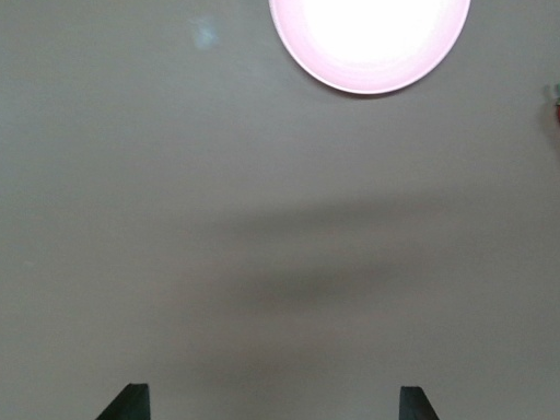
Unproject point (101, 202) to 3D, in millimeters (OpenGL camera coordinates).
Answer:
(-210, 8, -511)

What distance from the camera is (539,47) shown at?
44.6 cm

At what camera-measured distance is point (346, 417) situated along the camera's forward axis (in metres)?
0.55

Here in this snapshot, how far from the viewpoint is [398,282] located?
1.654 ft

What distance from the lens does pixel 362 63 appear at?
452mm

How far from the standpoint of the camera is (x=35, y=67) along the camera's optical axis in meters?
0.49

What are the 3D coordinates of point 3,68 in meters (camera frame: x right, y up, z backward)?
(-0.303, 0.155, -0.489)

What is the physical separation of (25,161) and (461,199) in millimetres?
506

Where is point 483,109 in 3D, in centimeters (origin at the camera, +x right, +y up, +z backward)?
(22.6, 11.0, -46.1)

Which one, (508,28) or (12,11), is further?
(12,11)

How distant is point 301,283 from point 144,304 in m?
0.20

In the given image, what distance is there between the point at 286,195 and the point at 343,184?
68 millimetres

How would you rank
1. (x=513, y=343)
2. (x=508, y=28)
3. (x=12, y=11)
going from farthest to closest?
(x=513, y=343)
(x=12, y=11)
(x=508, y=28)

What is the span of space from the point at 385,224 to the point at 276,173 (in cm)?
14.1

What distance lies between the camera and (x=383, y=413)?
54.0 centimetres

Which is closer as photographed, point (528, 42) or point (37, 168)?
point (528, 42)

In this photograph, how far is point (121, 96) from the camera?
0.49m

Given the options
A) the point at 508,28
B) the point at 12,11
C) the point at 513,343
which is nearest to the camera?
the point at 508,28

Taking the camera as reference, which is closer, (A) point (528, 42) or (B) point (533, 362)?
(A) point (528, 42)

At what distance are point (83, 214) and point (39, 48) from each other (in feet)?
0.61

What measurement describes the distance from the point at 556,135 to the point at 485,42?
0.13m

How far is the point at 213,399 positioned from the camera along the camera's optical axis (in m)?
0.55

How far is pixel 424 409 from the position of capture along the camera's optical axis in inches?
4.90
